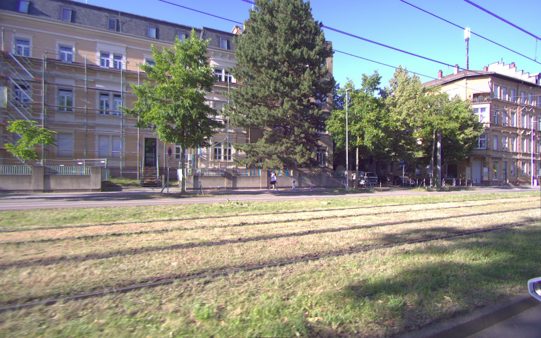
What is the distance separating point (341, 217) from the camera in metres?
7.85

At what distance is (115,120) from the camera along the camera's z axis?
2911cm

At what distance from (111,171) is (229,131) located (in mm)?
13182

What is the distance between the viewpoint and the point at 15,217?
24.7 ft

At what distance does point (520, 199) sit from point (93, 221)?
58.8ft

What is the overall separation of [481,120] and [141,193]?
42.4 meters

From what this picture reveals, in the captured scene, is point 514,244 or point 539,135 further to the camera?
point 539,135

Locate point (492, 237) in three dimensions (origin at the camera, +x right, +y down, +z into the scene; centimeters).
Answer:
(442, 129, 556)

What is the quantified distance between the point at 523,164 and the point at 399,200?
1875 inches

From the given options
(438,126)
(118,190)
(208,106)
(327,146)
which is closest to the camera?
(208,106)

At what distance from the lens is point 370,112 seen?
23.7 meters

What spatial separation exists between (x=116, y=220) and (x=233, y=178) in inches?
705

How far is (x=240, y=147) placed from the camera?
28181mm

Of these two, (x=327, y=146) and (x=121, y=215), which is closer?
(x=121, y=215)

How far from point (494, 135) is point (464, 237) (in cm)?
4766

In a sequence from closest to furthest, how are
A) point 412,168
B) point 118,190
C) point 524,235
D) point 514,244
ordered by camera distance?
point 514,244, point 524,235, point 118,190, point 412,168

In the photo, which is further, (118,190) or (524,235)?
(118,190)

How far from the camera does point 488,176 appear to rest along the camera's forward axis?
136 ft

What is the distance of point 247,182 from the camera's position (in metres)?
25.8

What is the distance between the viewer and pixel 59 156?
27.2m

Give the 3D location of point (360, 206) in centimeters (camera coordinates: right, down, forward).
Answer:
(332, 129, 1045)

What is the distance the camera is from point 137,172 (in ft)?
98.1

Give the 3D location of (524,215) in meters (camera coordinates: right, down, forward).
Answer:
(7.66, 1.32, 8.45)
